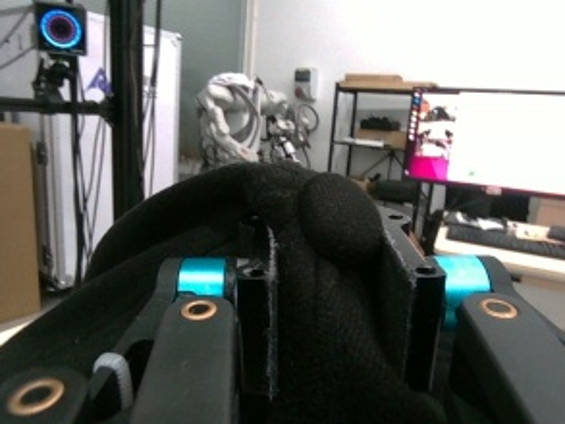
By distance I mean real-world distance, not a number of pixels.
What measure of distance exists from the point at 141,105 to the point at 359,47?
89.49 inches

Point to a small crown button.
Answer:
[338,214]

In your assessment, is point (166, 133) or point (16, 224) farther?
point (166, 133)

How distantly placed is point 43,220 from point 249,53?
7.537 ft

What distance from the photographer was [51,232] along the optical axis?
185.0 centimetres

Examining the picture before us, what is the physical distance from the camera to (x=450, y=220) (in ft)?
5.341

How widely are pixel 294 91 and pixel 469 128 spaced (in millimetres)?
2107

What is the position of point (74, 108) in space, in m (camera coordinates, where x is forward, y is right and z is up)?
(1.229, -0.614, 0.304)

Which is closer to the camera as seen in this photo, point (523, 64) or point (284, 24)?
point (523, 64)

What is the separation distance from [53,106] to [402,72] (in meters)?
2.514

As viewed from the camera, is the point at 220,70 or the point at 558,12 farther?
the point at 220,70

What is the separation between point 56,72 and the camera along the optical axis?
1168 mm

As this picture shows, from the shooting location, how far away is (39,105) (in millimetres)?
1171

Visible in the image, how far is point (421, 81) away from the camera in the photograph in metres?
2.999

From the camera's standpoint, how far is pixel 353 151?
339.2cm

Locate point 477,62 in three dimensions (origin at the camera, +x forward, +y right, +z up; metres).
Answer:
(2.821, 1.301, 0.998)

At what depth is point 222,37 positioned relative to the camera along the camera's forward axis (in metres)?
3.247

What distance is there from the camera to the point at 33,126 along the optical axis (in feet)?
5.904
